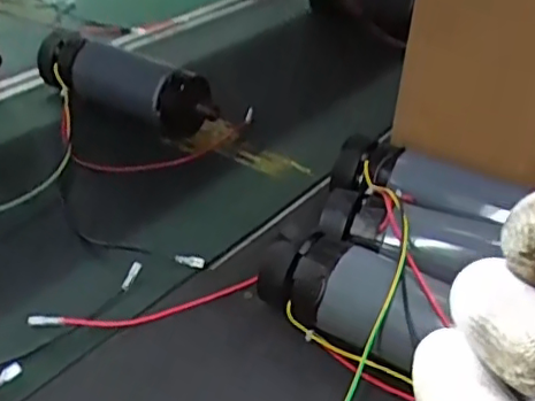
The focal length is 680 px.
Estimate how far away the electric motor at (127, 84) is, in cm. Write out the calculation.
Edges: (41, 43), (216, 118)
Actual span ≈ 23.1 cm
Span in pixels = sqrt((216 - 41)^2 + (118 - 43)^2) = 190 px
Depth = focal length * actual span / span in pixels = 680 * 23.1 / 190 = 82.7 cm
